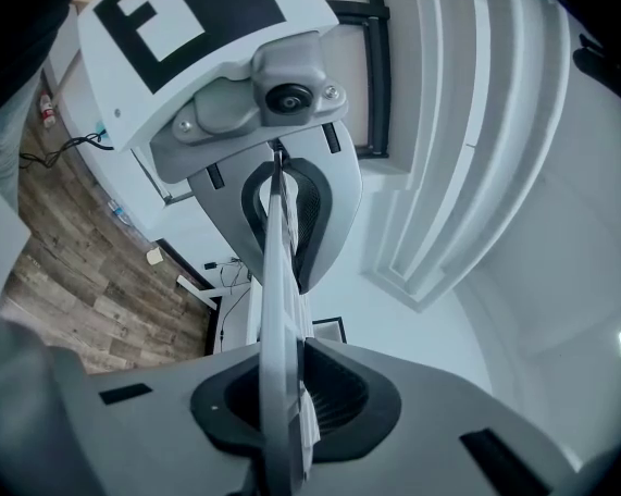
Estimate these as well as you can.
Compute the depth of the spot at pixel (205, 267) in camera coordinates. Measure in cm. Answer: Roughly 121.3 cm
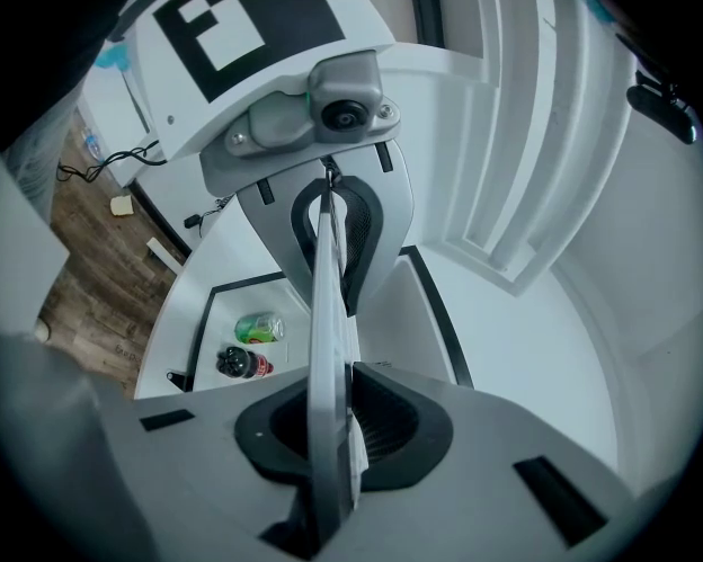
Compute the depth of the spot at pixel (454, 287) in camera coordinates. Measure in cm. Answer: Roughly 90.8 cm
